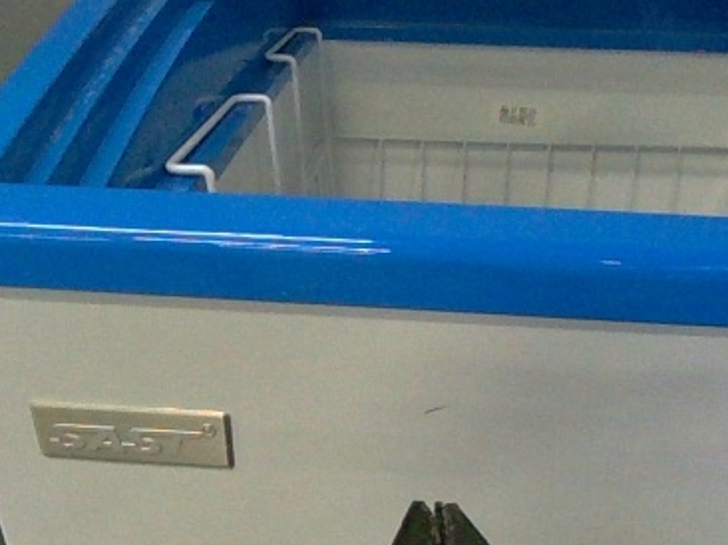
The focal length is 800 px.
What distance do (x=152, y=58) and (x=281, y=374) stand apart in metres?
0.201

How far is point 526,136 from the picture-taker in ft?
2.469

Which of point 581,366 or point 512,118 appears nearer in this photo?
point 581,366

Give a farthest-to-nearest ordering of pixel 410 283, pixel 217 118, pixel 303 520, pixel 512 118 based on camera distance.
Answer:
pixel 512 118
pixel 217 118
pixel 303 520
pixel 410 283

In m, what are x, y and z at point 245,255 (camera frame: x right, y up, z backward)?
(-0.036, 0.005, -0.241)

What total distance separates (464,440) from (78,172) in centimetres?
18.0

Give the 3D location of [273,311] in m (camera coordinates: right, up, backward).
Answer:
(-0.029, -0.013, -0.252)

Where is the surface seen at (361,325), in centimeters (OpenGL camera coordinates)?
(-0.1, -1.7, -25.1)

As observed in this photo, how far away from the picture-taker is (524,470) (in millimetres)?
269

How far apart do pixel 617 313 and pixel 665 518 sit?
0.087 metres

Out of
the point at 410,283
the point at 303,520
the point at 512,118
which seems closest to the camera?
the point at 410,283

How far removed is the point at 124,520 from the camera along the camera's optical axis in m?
0.296

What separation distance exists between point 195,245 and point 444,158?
54.9 centimetres

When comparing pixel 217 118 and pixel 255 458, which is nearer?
pixel 255 458

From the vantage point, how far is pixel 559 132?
75.0 centimetres

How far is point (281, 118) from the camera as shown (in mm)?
548

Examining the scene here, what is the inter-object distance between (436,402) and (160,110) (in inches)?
8.06

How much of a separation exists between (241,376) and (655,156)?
59.9cm

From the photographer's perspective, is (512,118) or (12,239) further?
(512,118)

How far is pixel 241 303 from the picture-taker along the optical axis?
0.252m

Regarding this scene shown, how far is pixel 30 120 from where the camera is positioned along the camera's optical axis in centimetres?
30.1

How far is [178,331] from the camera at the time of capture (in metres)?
0.259

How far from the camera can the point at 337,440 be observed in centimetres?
27.0
